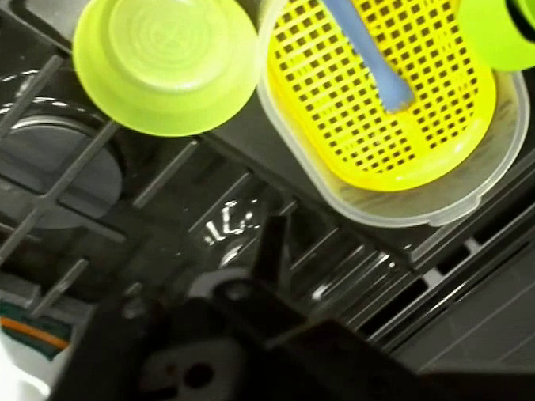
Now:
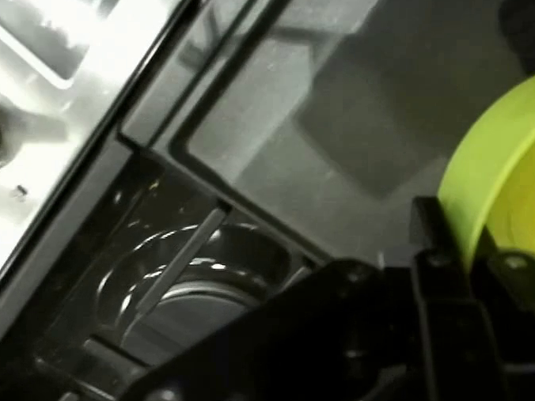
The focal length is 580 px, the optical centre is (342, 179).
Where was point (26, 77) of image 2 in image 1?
out of view
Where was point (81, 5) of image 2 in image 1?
out of view
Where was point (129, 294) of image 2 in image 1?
out of view
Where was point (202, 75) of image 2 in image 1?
out of view
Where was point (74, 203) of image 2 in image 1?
out of view
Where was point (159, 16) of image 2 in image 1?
out of view
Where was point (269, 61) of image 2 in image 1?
out of view
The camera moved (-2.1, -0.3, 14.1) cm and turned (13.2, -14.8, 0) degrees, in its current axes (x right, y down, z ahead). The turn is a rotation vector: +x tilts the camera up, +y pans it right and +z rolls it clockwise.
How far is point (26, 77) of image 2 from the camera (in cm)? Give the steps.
Match in image 1: out of view, so can't triangulate
Estimated depth ≈ 32.2 cm
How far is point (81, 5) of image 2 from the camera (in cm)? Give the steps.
Match in image 1: out of view, so can't triangulate
Estimated depth ≈ 31.0 cm
